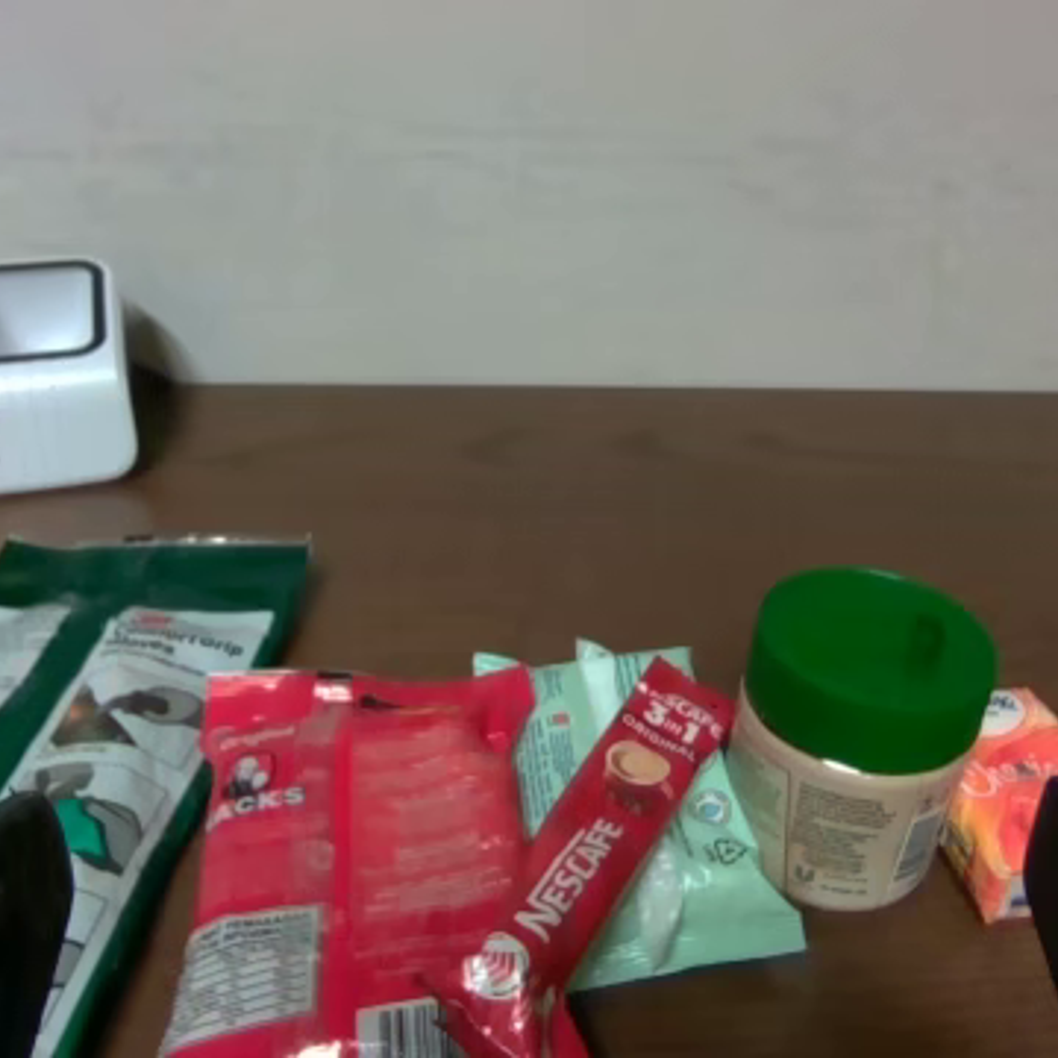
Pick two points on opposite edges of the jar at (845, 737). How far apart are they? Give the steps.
Physical size ≈ 6.0 cm
Endpoints: (741, 703), (959, 775)
Size in pixels = √((959 − 741)² + (775 − 703)²) = 230 px
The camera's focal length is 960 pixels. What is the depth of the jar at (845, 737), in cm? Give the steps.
Depth = focal length × physical size ÷ size in pixels = 960 × 6.0 ÷ 230 = 25.0 cm
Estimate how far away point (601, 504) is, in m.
0.49
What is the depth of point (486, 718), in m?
0.32
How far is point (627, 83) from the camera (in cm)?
52.4
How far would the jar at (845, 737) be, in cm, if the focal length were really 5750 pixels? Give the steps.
Depth = focal length × physical size ÷ size in pixels = 5750 × 6.0 ÷ 230 = 150.0 cm
